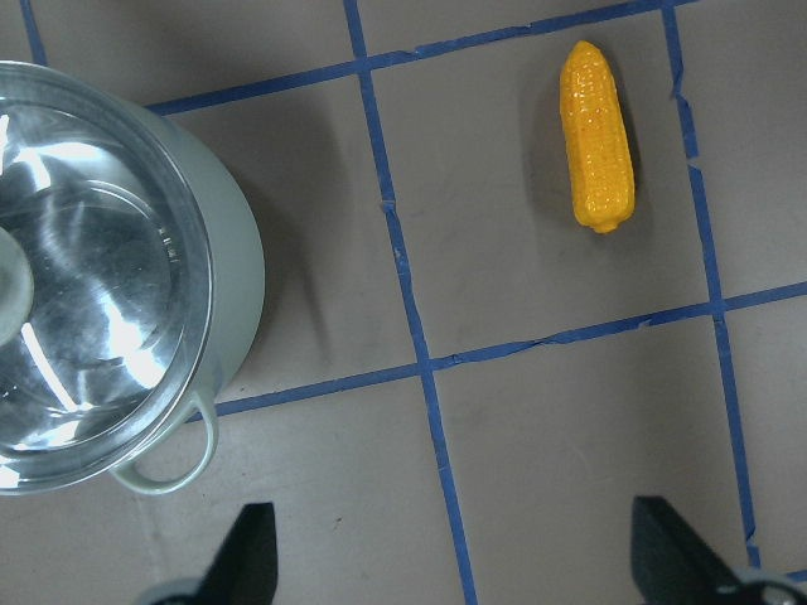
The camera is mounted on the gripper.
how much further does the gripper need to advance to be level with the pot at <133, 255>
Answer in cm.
26.4 cm
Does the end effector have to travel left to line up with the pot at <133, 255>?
yep
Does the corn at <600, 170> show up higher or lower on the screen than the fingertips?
higher
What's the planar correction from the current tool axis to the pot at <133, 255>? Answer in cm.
20.8 cm to the left; 6.8 cm up
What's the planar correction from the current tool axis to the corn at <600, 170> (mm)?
124 mm to the right; 128 mm up
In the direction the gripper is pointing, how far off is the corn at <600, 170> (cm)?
26.4 cm
